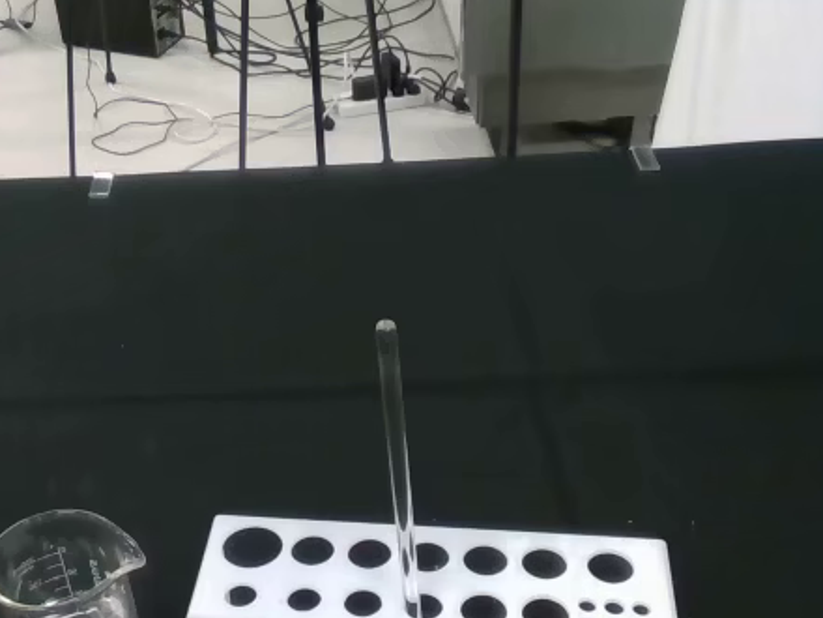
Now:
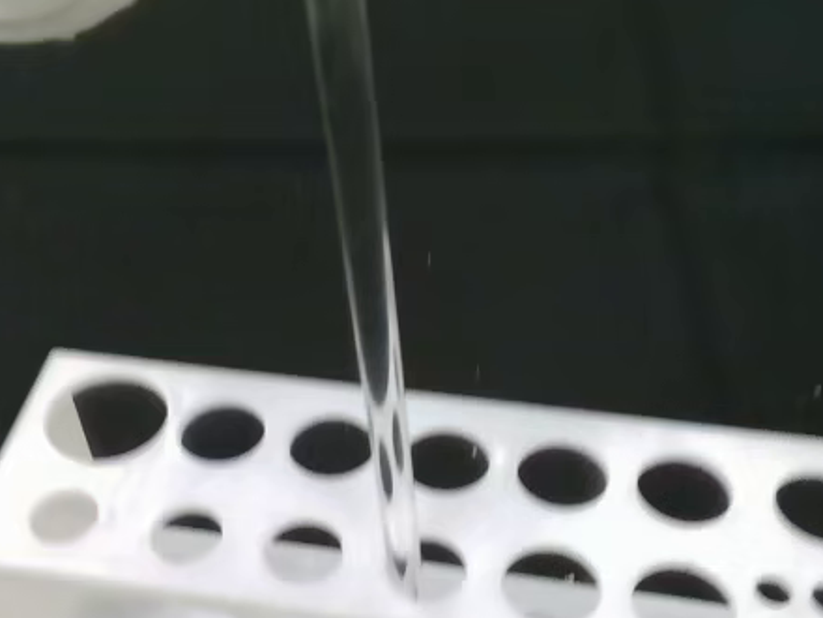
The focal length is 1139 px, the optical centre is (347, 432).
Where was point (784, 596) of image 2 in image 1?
[592, 607]
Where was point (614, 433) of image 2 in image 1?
[508, 538]
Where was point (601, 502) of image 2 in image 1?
[504, 571]
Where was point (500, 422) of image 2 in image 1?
[453, 537]
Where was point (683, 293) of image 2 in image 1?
[552, 470]
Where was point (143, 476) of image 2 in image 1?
[275, 573]
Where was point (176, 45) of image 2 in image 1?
[221, 330]
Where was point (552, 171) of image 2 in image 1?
[469, 400]
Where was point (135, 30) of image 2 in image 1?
[192, 321]
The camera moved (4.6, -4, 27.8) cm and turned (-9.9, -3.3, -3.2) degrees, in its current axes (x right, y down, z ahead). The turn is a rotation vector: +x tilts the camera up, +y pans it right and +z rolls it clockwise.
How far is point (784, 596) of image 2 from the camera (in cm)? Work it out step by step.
In image 1: (592, 607)
Lens distortion: small
With the camera's turn undone = (592, 607) rotated by (9.9, 3.3, 3.2) degrees = (653, 425)
Shift in y = 425 − 596 = -171 px
Pixels from centre = 425 − 432 = -7 px
Depth = (focal length × move down − pixels from centre × move ahead) / shift = (1139 × (-4) − (-7) × 27.8) / (-171) = (-4556 − (-194.6)) / (-171) = -4361.4 / (-171) = 25.5 cm
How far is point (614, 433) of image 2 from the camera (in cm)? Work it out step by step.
In image 1: (508, 538)
Lens distortion: small
With the camera's turn undone = (508, 538) rotated by (9.9, 3.3, 3.2) degrees = (575, 352)
Shift in y = 352 − 433 = -81 px
Pixels from centre = 352 − 432 = -80 px
Depth = (focal length × move down − pixels from centre × move ahead) / shift = (1139 × (-4) − (-80) × 27.8) / (-81) = (-4556 − (-2224)) / (-81) = -2332 / (-81) = 28.8 cm
